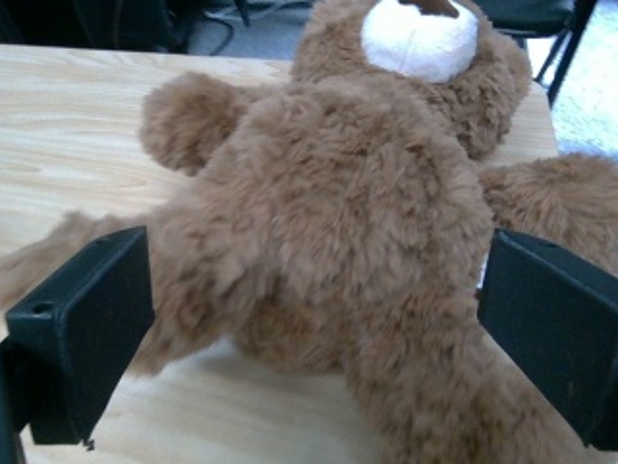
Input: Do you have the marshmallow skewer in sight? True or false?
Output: False.
